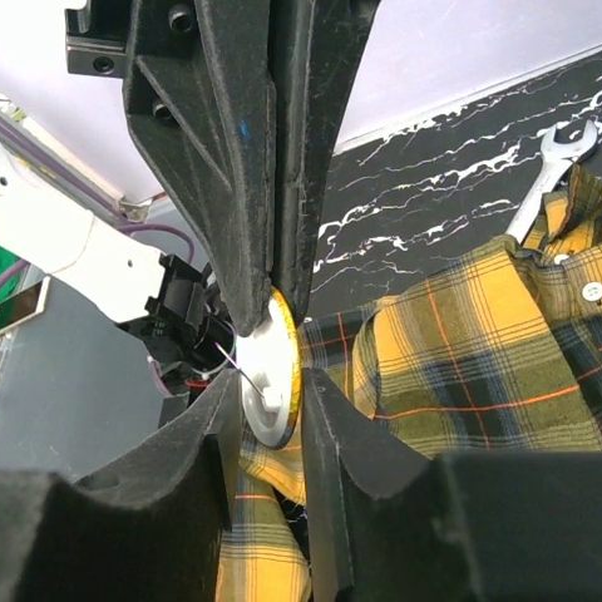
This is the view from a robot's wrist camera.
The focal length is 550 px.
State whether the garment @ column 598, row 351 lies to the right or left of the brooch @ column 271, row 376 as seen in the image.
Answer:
Right.
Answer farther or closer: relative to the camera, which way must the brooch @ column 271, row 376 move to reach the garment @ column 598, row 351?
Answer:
Farther.
